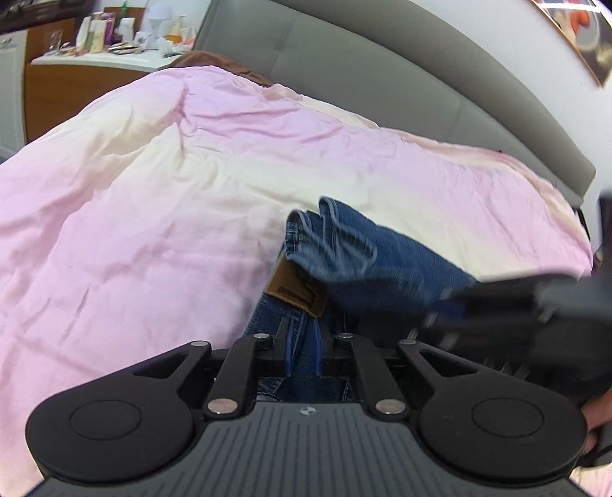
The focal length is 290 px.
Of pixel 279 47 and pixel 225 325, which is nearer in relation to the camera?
pixel 225 325

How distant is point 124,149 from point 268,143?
24.3 cm

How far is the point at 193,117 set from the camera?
0.439 meters

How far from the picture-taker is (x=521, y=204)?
713 mm

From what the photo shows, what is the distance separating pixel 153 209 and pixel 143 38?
1080mm

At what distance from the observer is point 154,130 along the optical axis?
358mm

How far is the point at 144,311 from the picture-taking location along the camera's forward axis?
0.200 meters

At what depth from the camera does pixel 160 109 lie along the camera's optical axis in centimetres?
37.8

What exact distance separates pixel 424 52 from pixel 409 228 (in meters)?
0.796

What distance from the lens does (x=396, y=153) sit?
63.8 cm

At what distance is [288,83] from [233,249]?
75.6 cm

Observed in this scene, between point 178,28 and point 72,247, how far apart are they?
3.738ft

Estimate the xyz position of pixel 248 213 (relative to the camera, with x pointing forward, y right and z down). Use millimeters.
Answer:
(322, -68, -49)

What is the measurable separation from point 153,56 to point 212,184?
0.855 meters

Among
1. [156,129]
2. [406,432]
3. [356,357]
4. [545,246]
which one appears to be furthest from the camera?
[545,246]

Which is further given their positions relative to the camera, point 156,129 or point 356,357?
point 156,129

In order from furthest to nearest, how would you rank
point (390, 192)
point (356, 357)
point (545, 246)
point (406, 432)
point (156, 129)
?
point (545, 246), point (390, 192), point (156, 129), point (356, 357), point (406, 432)

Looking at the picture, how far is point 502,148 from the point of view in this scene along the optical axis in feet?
2.926

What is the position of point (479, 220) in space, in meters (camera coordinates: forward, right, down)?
(0.616, 0.431, -0.091)

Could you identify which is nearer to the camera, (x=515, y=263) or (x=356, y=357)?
(x=356, y=357)

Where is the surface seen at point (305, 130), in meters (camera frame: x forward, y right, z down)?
(0.535, -0.003, -0.255)

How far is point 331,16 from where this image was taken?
2.328 ft

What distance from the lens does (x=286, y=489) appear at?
0.038 meters
